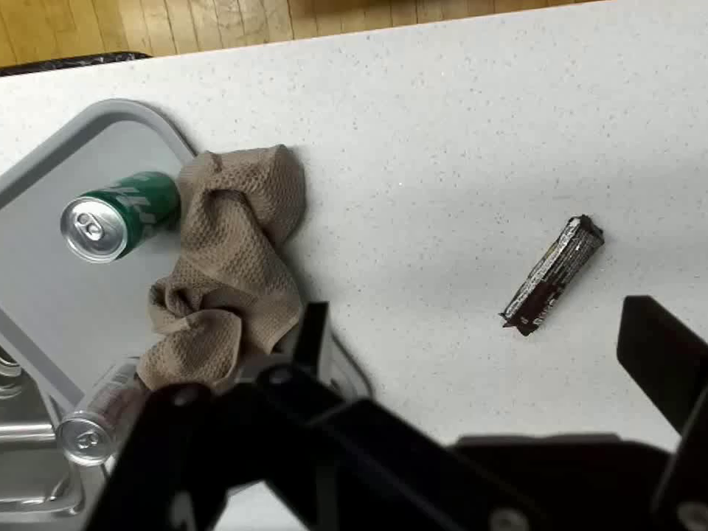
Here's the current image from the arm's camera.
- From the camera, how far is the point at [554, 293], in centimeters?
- 49.1 cm.
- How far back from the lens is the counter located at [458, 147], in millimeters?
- 478 mm.
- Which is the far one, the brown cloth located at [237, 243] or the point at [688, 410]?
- The brown cloth located at [237, 243].
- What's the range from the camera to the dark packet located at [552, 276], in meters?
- 0.487 m.
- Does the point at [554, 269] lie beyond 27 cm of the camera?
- Yes.
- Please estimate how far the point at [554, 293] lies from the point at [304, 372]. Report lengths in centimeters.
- 42.6 cm.
